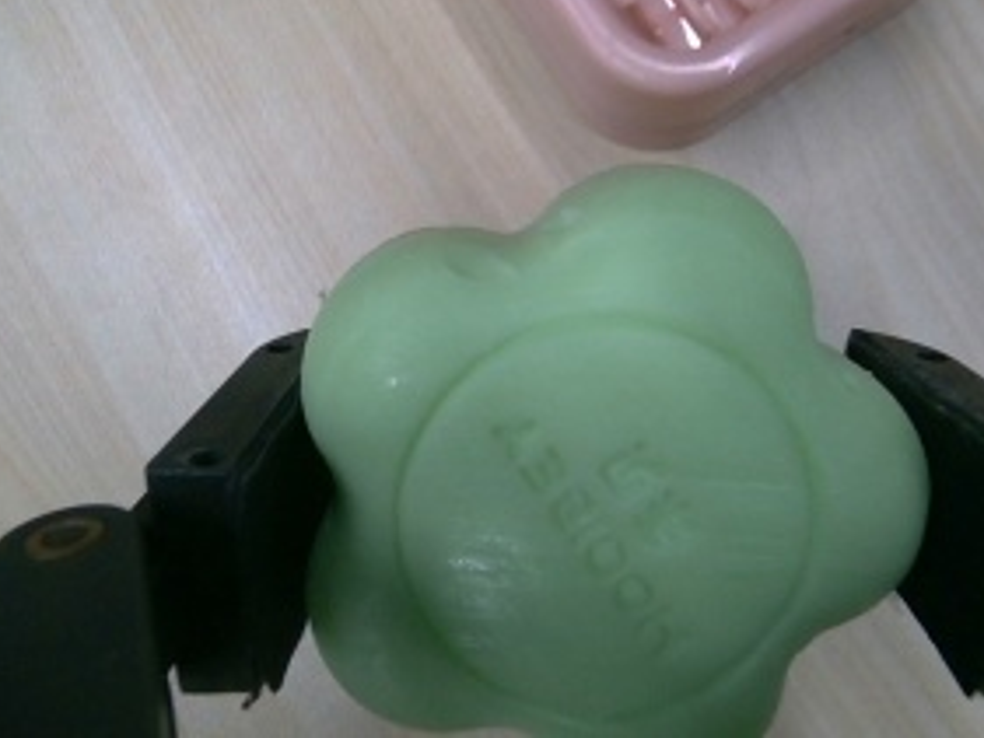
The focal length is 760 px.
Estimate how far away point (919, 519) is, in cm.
7.3
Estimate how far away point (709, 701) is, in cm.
7.1
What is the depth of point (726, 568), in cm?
6.8
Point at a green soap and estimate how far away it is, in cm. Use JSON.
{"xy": [628, 470], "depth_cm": 6.8}
